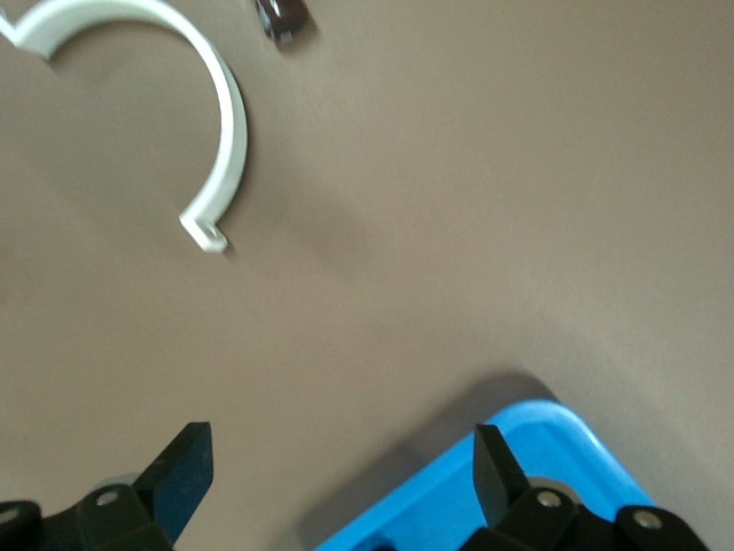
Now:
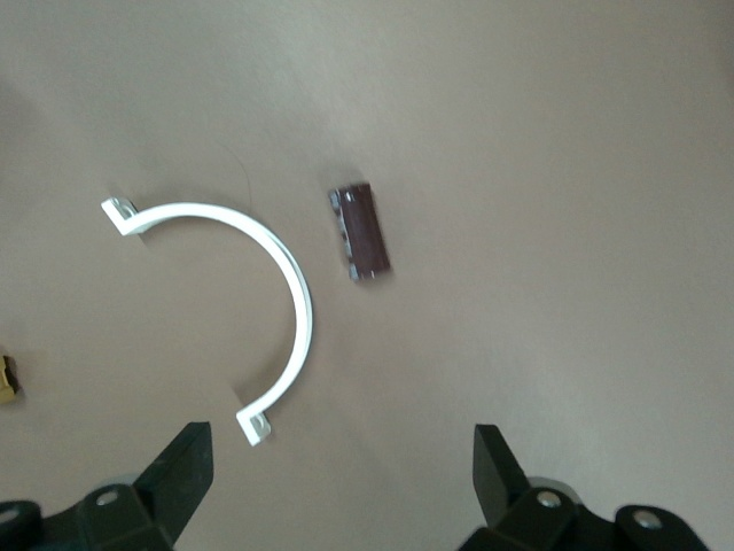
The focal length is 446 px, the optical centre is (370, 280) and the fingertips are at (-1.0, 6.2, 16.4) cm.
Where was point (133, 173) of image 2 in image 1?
out of view
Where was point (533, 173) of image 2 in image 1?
out of view
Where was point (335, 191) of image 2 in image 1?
out of view
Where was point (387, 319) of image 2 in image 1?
[320, 85]
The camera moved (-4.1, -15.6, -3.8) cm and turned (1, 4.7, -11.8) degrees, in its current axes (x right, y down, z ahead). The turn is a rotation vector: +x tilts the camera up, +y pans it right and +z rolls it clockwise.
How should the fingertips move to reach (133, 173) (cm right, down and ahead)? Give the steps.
In image 1: out of view, so can't triangulate
Estimated depth ≈ 32.0 cm
Right of the camera ≈ -17.2 cm
Down from the camera ≈ -7.7 cm
From the fingertips = (right, down, depth) - fingertips = (-17.2, -7.7, 32.0) - (-1.0, 6.2, 16.4) = (-16.2, -13.9, 15.6) cm
Between the fingers? no
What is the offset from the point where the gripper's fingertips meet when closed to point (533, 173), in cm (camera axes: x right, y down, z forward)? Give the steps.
In image 1: out of view, so can't triangulate
Estimated depth ≈ 31.2 cm
Right of the camera = (x - centre x) * depth / focal length = (533 - 370) * 31.2 / 446 = 11.4 cm
Down from the camera = (y - centre y) * depth / focal length = (173 - 280) * 31.2 / 446 = -7.5 cm
From the fingertips = (right, down, depth) - fingertips = (11.4, -7.5, 31.2) - (-1.0, 6.2, 16.4) = (12.4, -13.7, 14.8) cm
Between the fingers? no
